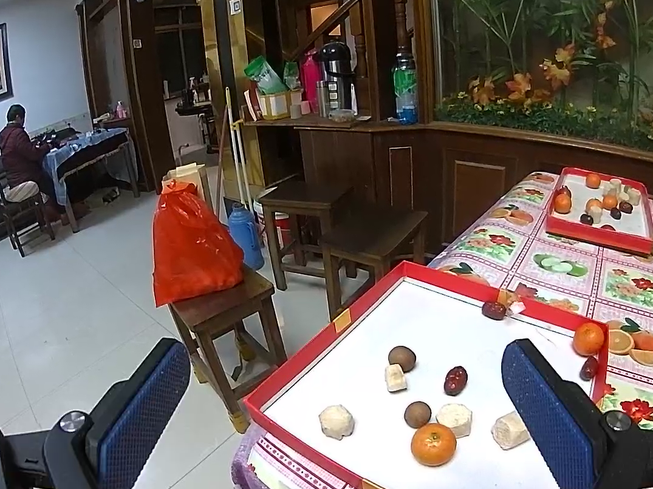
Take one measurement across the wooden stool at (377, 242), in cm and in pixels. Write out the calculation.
Physical size ≈ 45.4 cm
Edges: (325, 275), (426, 213)
Size in pixels = √((426 − 325)² + (275 − 213)²) = 119 px
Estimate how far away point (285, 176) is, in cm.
231.5
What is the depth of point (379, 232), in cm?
130.6
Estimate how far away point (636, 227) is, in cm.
54.2
